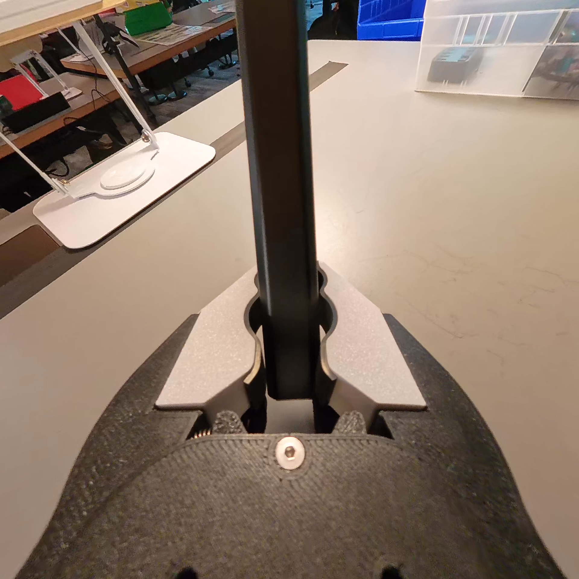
What depth would a depth sensor at the camera report for pixel 490,467?
Options: 5.2 cm | 3.2 cm
-> 5.2 cm
What depth would a depth sensor at the camera report for pixel 310,217?
Options: 14.5 cm | 8.8 cm
-> 8.8 cm
What depth would a depth sensor at the camera report for pixel 532,204?
Options: 31.2 cm | 21.9 cm
-> 21.9 cm
